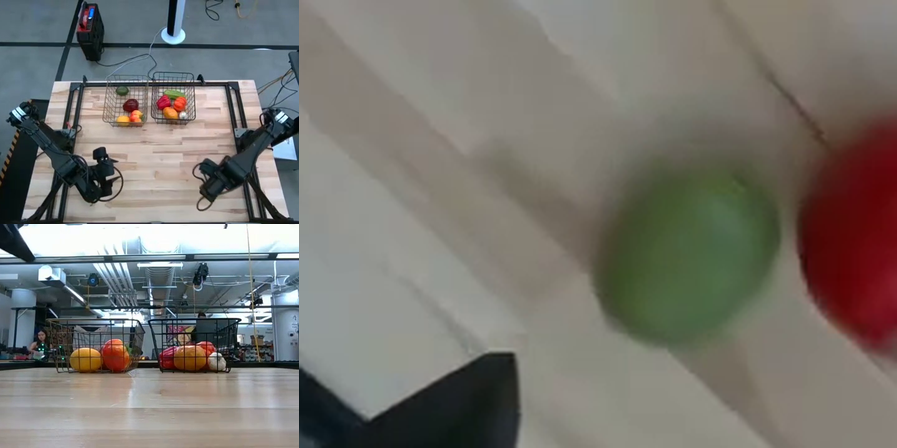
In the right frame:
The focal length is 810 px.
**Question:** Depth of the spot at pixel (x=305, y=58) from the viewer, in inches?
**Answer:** 9.9in

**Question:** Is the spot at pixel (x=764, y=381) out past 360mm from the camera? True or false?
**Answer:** false

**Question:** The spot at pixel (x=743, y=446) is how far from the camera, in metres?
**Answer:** 0.282m

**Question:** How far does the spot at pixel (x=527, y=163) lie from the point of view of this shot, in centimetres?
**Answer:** 25.5cm

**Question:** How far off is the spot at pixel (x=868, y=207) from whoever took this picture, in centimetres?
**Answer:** 19.6cm

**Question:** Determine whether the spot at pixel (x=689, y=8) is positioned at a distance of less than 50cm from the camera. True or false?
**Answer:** true

